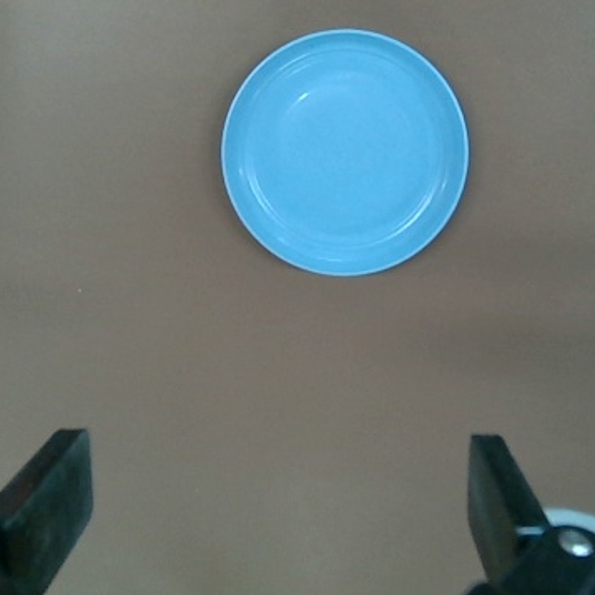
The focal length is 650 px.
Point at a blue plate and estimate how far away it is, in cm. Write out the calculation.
Position in the image: (344, 147)
Edges: (258, 66), (431, 239)
Size in pixels = √((431 - 258)² + (239 - 66)²) = 245 px
True size ≈ 19.9 cm
Depth = focal length × true size / size in pixels = 650 × 19.9 / 245 = 52.8 cm
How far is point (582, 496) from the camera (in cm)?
59.3
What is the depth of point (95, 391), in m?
0.586
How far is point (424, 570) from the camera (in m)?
0.613
